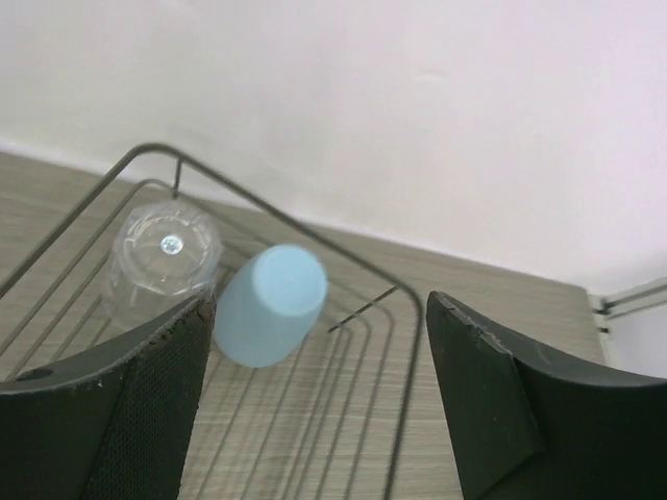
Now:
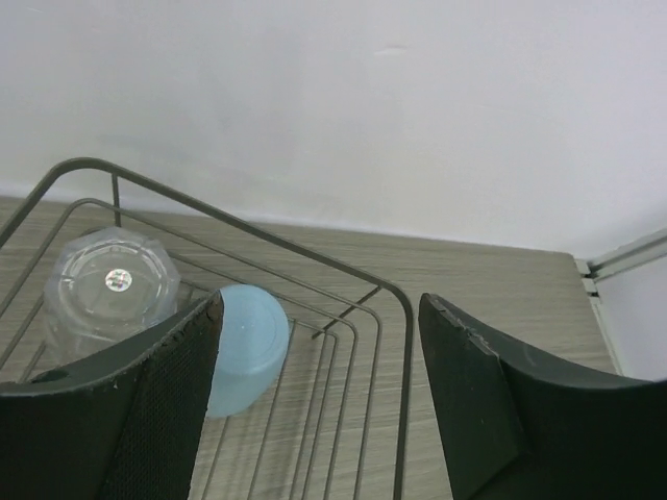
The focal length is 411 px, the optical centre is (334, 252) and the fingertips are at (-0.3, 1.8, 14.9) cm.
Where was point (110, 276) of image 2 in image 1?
[165, 241]
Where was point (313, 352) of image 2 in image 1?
[328, 342]
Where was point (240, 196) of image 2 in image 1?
[280, 191]
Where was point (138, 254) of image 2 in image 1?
[188, 226]
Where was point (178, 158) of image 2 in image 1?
[233, 152]
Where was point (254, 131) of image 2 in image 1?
[301, 136]
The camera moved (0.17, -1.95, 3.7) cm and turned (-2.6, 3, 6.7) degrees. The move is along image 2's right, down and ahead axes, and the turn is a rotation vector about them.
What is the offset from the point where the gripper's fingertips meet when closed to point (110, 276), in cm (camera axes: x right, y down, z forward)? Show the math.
Same point in image 1: (165, 241)
Lens distortion: small
Corrected for the turn = (165, 241) rotated by (2.6, -3, -6.7) degrees = (138, 243)
Disparity in y = 243 - 276 = -33 px
Pixels from centre = 243 - 252 = -9 px
Depth = (focal length * move down - pixels from centre * move ahead) / disparity = (411 * (-1.95) - (-9) * 3.7) / (-33) = (-801.45 - (-33.3)) / (-33) = -768.15 / (-33) = 23.3 cm
Right of the camera = (x - centre x) * depth / focal length = (110 - 334) * 23.3 / 411 = -12.7 cm
Down from the camera = (y - centre y) * depth / focal length = (276 - 252) * 23.3 / 411 = 1.4 cm
Offset = (right, down, depth) - fingertips = (-12.7, 1.4, 23.3) - (-0.3, 1.8, 14.9) = (-12.4, -0.4, 8.4) cm
Between the fingers? no
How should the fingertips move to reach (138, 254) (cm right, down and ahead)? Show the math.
Same point in image 1: (188, 226)
Lens distortion: small
Corrected for the turn = (188, 226) rotated by (2.6, -3, -6.7) degrees = (160, 225)
Disparity in y = 225 - 254 = -29 px
Pixels from centre = 225 - 252 = -27 px
Depth = (focal length * move down - pixels from centre * move ahead) / disparity = (411 * (-1.95) - (-27) * 3.7) / (-29) = (-801.45 - (-99.9)) / (-29) = -701.55 / (-29) = 24.2 cm
Right of the camera: about -11.7 cm
Down from the camera: about 0.1 cm
Offset = (right, down, depth) - fingertips = (-11.7, 0.1, 24.2) - (-0.3, 1.8, 14.9) = (-11.4, -1.7, 9.3) cm
Between the fingers? no
